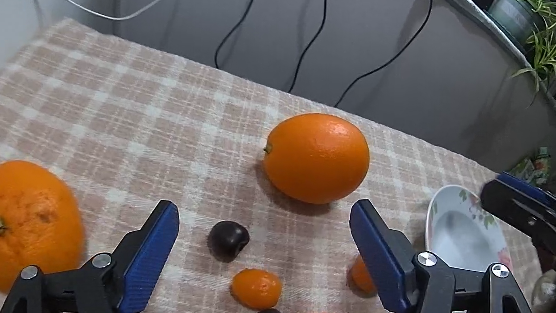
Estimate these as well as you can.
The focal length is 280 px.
Question: Scanning the picture right to left like Arabic text, which would you reach first, the dark fruit at (227, 236) or the large orange at (317, 154)?
Answer: the large orange

Question: If y grows downward from the top of the photo, does the tiny orange fruit at (257, 289) have a bigger y than the large orange at (317, 154)?
Answer: yes

Question: If this image were projected onto a thin translucent screen, which side of the large orange at (317, 154) would the dark fruit at (227, 236) seem to be on, right or left, to someone standing beside the projector?
Answer: left

Question: Is it a mistake to think the tiny orange fruit at (257, 289) is larger in real life than the large orange at (317, 154)?
Answer: yes

